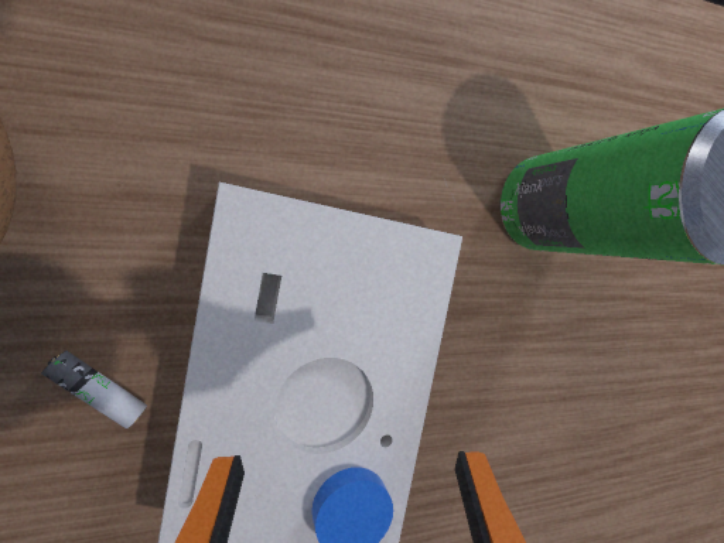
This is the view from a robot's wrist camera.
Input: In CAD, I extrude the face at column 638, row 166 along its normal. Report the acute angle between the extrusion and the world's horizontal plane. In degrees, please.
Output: 0
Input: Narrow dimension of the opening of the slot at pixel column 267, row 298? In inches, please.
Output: 0.4
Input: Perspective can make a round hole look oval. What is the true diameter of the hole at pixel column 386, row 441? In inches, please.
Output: 0.3
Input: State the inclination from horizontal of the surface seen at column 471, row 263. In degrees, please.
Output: 0
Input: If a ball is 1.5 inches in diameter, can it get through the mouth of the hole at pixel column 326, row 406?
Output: yes
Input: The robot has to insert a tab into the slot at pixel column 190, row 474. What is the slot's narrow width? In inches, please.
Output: 0.3
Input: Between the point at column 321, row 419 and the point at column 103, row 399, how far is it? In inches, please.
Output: 4.4
